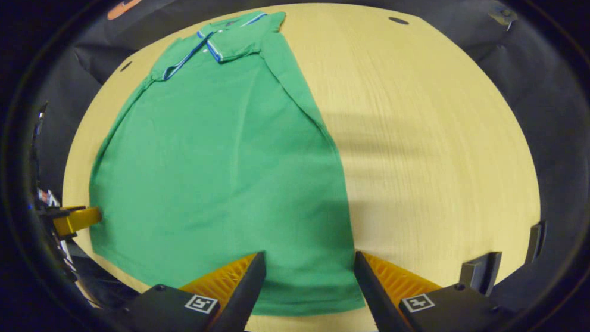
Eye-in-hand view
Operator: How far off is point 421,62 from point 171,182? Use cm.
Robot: roughly 38.8 cm
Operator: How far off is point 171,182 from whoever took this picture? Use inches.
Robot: roughly 6.7 in
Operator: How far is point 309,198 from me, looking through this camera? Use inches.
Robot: roughly 5.9 in
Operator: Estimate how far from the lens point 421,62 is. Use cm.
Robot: roughly 20.7 cm
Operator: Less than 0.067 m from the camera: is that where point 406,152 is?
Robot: no
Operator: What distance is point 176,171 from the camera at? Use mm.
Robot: roughly 173 mm
